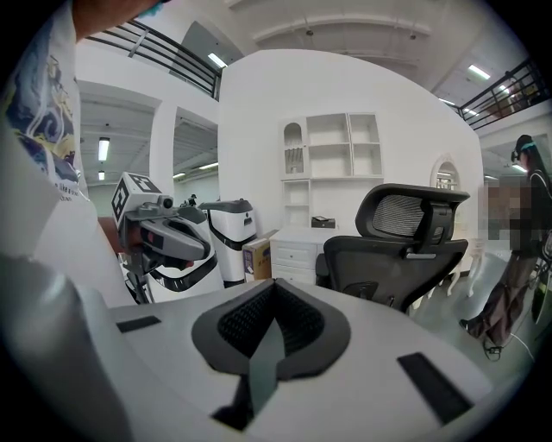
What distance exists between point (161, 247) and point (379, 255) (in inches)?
18.58

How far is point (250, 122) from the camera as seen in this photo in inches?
58.86

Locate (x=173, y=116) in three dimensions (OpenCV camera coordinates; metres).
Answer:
(-1.230, -1.202, 1.063)

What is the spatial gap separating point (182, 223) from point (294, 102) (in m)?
1.762

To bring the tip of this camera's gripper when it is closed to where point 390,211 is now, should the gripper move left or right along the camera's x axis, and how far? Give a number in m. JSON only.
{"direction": "right", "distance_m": 0.290}

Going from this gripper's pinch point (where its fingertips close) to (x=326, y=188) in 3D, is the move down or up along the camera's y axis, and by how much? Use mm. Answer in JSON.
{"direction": "up", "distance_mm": 350}

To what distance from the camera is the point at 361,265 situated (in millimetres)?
355

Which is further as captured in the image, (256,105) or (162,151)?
(256,105)

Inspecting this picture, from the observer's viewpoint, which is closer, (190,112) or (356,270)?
(356,270)

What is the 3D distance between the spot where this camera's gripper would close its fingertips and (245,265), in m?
1.115

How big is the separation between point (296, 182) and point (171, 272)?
1267 millimetres

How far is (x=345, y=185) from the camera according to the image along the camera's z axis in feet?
3.979

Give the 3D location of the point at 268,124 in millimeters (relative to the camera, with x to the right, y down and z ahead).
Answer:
(-105, -1139, 1408)

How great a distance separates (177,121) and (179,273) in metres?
2.096

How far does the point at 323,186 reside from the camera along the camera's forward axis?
1.298 m

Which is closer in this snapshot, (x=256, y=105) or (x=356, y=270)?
(x=356, y=270)

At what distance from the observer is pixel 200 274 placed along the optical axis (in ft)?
2.530

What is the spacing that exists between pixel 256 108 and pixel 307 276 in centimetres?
204.8

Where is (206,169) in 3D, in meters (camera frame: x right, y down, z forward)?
(-2.619, -1.758, 4.326)

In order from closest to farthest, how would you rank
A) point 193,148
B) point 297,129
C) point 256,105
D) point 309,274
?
point 309,274, point 297,129, point 256,105, point 193,148

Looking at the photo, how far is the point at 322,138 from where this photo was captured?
1273 mm

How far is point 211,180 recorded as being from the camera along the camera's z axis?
4.454 m

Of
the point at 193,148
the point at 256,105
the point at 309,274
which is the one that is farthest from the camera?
the point at 193,148

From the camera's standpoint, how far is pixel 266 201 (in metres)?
1.594

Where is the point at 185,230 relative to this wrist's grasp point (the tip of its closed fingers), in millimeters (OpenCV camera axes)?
(-146, -30, 85)

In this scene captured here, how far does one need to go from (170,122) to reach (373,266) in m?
2.110

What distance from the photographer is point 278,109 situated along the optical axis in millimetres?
1324
